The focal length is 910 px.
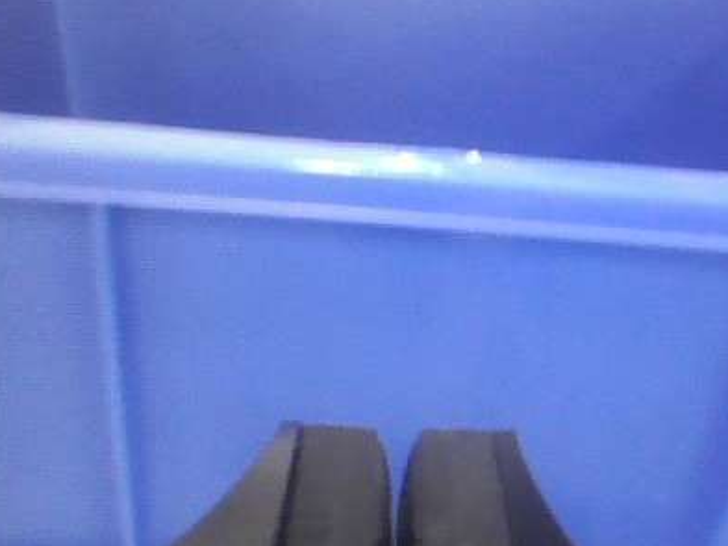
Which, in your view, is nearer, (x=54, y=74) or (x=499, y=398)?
(x=499, y=398)

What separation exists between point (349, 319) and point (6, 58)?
0.289m

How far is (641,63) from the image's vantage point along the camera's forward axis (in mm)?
555

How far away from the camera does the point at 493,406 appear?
0.272 metres

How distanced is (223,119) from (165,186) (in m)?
0.334

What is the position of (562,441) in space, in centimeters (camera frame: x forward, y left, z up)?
(27.9, -6.1, -5.2)

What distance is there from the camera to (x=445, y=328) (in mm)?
257

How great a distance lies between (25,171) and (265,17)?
1.081 ft

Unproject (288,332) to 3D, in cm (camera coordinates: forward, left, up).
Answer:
(25.9, 2.2, -1.7)

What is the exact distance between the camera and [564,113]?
56.7cm

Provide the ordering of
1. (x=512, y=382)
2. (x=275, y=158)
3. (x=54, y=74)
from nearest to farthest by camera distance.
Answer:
(x=275, y=158) → (x=512, y=382) → (x=54, y=74)

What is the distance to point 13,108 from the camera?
0.462 meters

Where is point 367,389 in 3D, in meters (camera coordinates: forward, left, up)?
(0.268, -0.001, -0.034)

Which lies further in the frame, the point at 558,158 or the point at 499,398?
the point at 558,158

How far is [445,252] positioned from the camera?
0.244m

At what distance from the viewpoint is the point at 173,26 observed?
0.536m

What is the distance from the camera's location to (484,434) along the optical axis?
0.122m

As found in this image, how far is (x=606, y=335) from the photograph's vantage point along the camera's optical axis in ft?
0.849

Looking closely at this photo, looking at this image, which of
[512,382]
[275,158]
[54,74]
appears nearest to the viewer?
[275,158]

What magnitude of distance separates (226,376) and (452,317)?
6.8 cm

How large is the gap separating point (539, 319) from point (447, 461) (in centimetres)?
15.3

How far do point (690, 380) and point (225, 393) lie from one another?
0.447 ft

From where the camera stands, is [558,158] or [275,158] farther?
[558,158]
